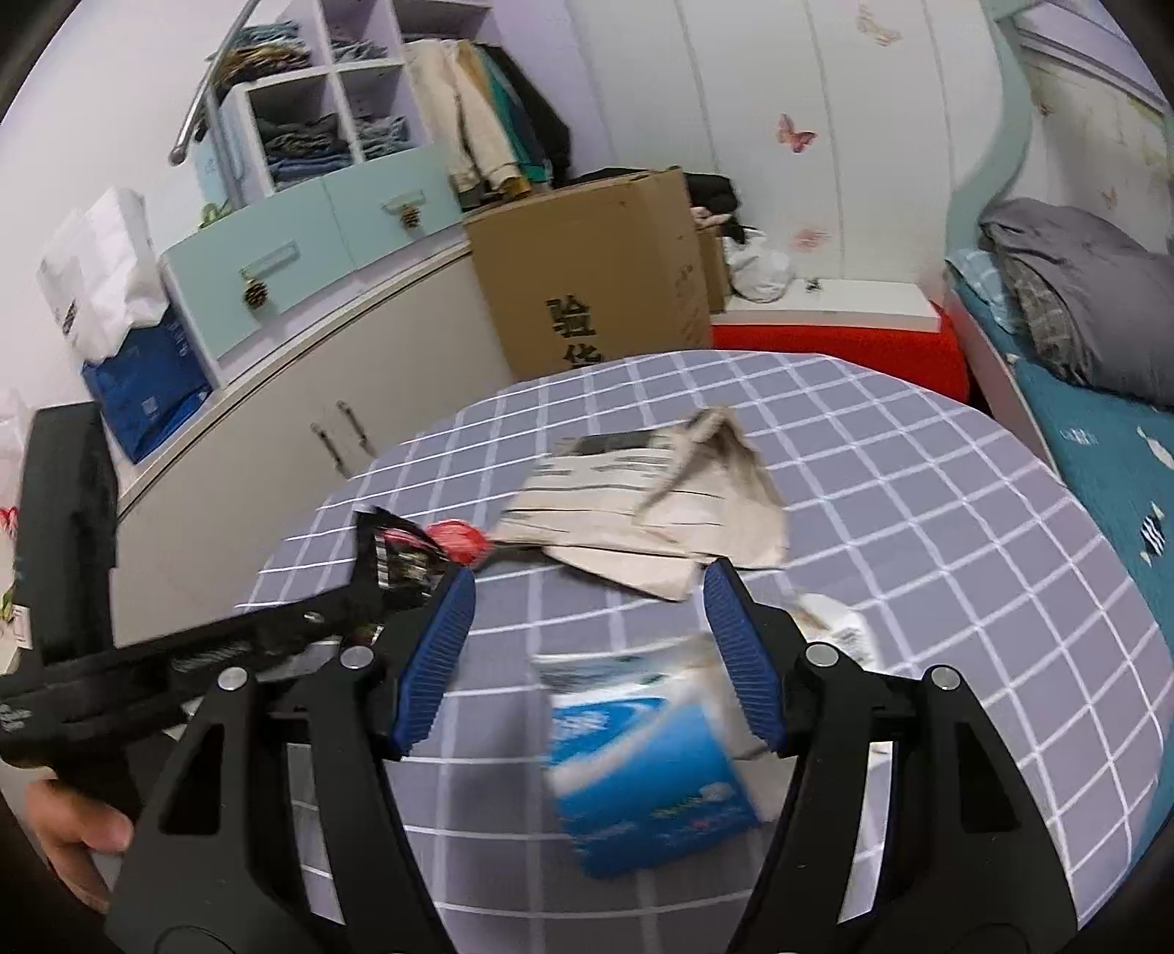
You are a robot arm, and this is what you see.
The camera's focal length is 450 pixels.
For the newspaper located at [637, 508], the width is 128 millimeters.
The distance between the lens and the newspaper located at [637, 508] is 223 millimeters.
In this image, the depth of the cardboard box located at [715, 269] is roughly 1168 millimeters.
